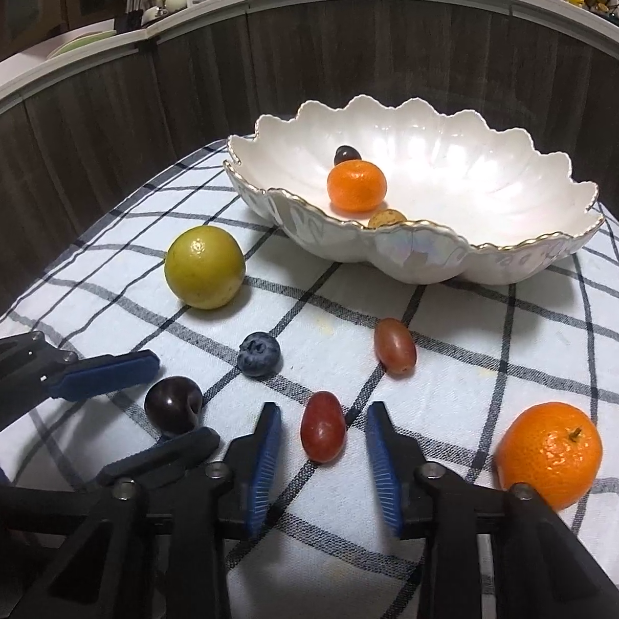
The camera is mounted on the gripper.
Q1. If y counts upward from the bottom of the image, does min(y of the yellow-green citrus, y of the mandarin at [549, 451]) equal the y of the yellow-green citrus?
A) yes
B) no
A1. B) no

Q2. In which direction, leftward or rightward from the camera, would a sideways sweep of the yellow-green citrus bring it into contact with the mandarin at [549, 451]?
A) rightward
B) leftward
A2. A) rightward

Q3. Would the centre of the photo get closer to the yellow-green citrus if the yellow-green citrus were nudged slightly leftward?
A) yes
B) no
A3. B) no

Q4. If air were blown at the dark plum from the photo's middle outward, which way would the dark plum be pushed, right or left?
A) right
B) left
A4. B) left

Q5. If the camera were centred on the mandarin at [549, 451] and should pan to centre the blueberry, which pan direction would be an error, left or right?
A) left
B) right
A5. B) right

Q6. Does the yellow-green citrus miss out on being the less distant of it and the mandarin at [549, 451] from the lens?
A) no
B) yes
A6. B) yes

